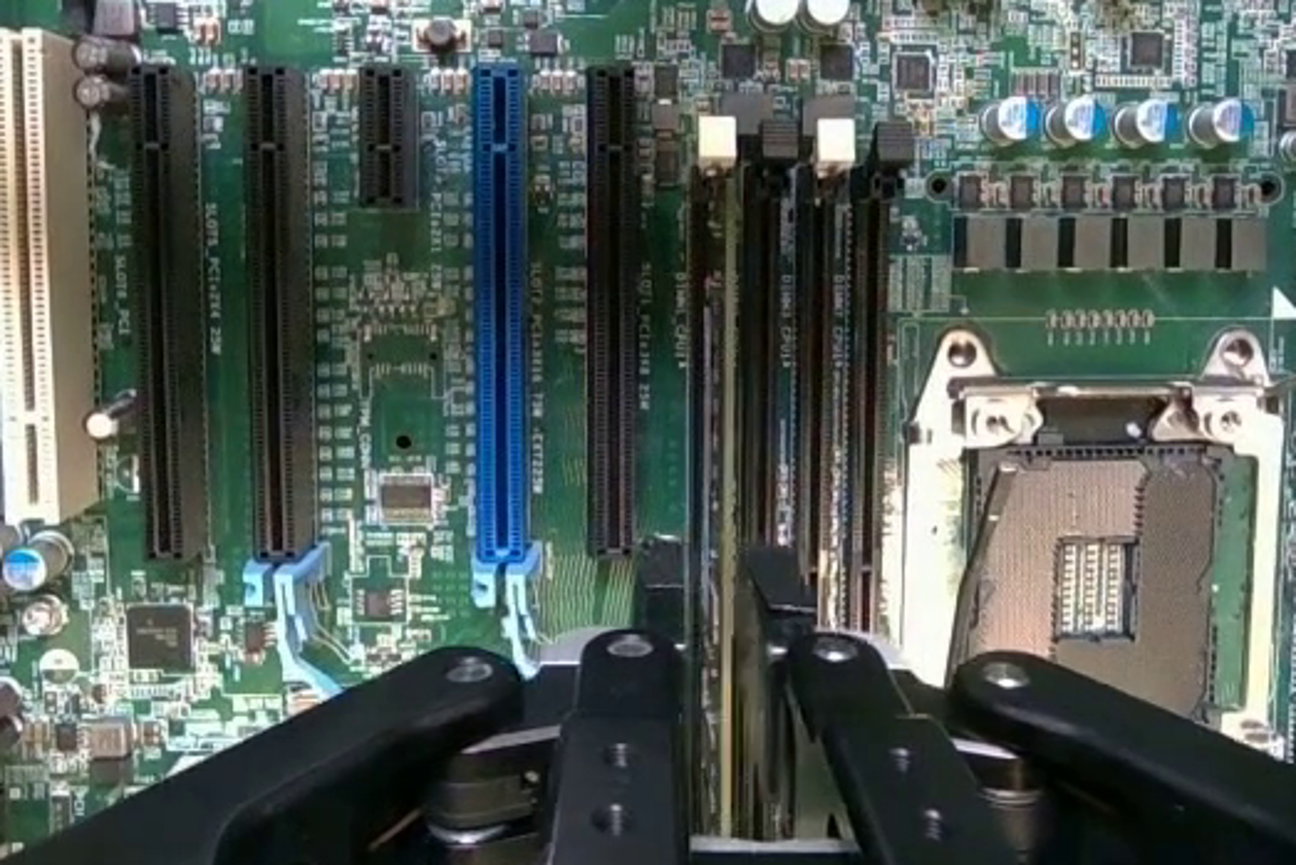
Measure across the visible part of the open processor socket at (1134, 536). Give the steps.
Physical size ≈ 8.1 cm
Opposite edges: (887, 530), (1278, 540)
Apparent size = √((1278 - 887)² + (540 - 530)²) = 391 px
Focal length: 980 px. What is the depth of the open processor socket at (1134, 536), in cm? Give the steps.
Depth = focal length · physical size / apparent size = 980 · 8.1 / 391 = 20.3 cm
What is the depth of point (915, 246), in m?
0.19
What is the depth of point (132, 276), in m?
0.18
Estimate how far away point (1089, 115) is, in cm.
18.1
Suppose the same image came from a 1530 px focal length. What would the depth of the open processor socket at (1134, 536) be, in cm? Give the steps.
Depth = focal length · physical size / apparent size = 1530 · 8.1 / 391 = 31.7 cm
